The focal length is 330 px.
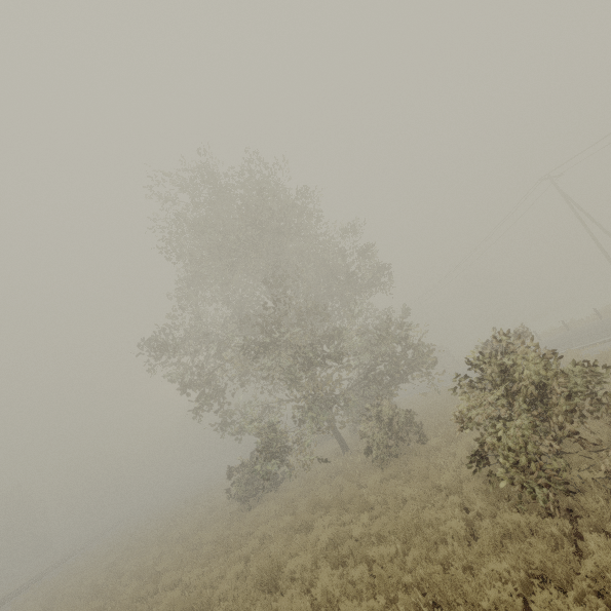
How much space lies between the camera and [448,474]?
8870 millimetres

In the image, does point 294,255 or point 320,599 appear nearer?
point 320,599

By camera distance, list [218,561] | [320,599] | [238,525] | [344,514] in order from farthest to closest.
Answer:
[238,525] > [218,561] > [344,514] > [320,599]

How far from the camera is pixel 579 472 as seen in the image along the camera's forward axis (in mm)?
5989

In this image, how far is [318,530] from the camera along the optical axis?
937 cm

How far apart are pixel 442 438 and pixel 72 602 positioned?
1943 cm

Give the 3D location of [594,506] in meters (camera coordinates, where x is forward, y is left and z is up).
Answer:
(5.21, -4.70, -3.28)

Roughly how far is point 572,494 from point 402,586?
361 centimetres

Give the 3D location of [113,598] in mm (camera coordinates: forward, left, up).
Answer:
(13142, 7744, -11807)

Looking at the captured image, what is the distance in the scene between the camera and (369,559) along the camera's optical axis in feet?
23.2

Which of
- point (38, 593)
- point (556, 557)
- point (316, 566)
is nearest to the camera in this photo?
point (556, 557)

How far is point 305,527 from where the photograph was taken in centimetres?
1090

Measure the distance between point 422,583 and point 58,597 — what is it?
2389 centimetres

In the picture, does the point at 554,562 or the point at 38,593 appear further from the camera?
the point at 38,593

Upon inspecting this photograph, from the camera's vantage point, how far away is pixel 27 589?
84.1ft

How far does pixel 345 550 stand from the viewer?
7846 mm

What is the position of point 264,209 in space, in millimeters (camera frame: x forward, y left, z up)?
(17429, 2159, 5011)

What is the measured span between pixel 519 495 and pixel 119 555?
26.2 m

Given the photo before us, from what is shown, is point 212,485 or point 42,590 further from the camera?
point 212,485

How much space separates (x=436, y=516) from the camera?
275 inches

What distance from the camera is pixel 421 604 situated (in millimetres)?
4800

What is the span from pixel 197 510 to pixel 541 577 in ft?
84.2
